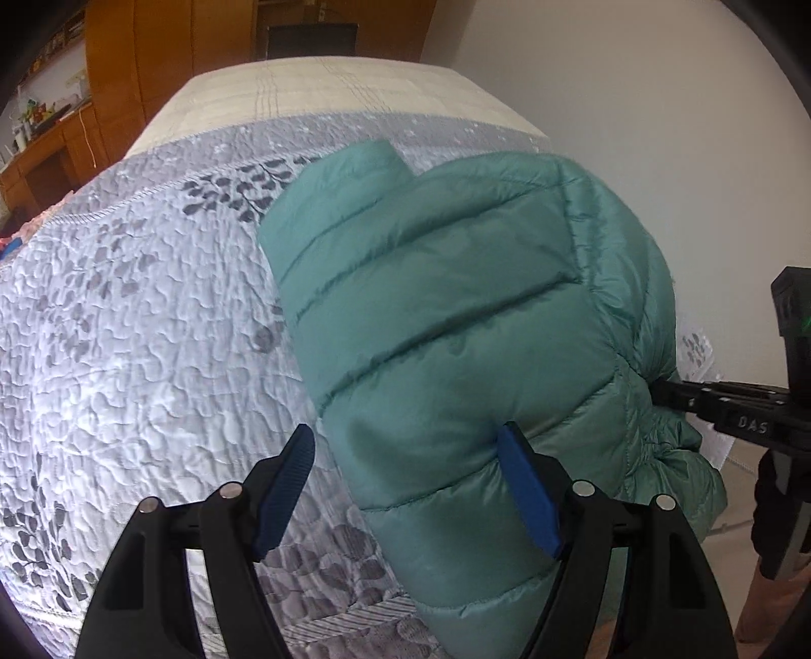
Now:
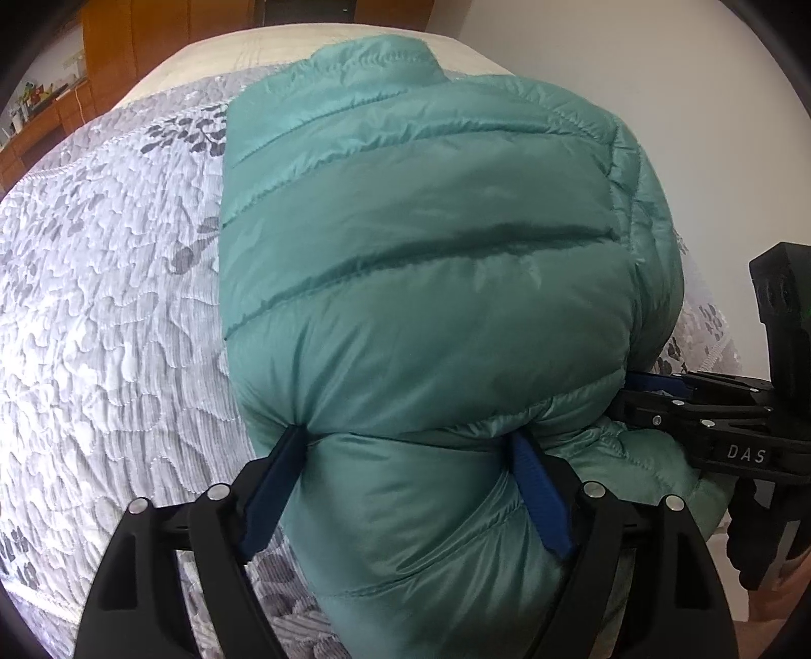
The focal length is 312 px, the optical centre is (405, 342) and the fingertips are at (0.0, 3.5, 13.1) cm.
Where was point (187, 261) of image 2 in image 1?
[269, 340]
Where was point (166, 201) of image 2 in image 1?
[230, 276]
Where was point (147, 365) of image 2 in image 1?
[251, 430]
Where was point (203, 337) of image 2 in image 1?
[300, 408]
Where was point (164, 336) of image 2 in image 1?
[263, 407]
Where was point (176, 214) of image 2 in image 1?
[245, 292]
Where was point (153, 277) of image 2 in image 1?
[239, 353]
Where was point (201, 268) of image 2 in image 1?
[285, 349]
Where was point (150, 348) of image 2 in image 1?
[251, 416]
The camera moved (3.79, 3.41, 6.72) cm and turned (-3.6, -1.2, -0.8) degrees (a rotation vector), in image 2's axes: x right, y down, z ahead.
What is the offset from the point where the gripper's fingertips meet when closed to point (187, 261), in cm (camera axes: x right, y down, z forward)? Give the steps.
Match in image 1: (269, 340)
Lens distortion: too large to triangulate
Depth ≈ 15.4 cm
Right of the camera ≈ -13.5 cm
Down from the camera ≈ -5.0 cm
Offset = (right, down, depth) - fingertips = (-13.5, -5.0, 15.4) - (0.0, 3.5, 13.1) = (-13.5, -8.5, 2.3) cm
Would closing now pinch that exact spot? no
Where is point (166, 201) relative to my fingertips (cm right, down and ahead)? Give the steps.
Match in image 1: (230, 276)
Lens distortion: too large to triangulate
Depth ≈ 16.9 cm
Right of the camera ≈ -18.5 cm
Down from the camera ≈ -10.9 cm
Offset = (right, down, depth) - fingertips = (-18.5, -10.9, 16.9) - (0.0, 3.5, 13.1) = (-18.5, -14.4, 3.8) cm
Would closing now pinch that exact spot? no
